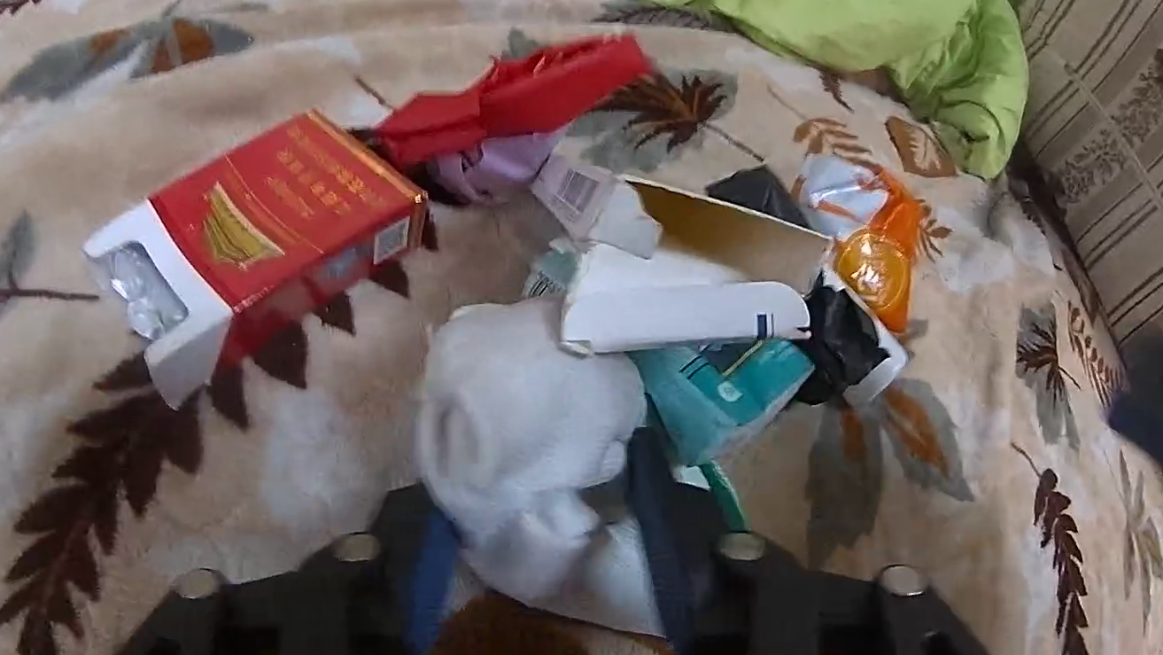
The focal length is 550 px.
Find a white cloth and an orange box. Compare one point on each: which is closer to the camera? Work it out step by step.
White cloth: at (520, 425), depth ≈ 9.2 cm
Orange box: at (254, 237), depth ≈ 12.4 cm
Depths: 9.2 < 12.4
Closer: white cloth
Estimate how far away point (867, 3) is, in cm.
41.3
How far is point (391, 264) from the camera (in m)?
0.156
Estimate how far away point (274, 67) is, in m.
0.180
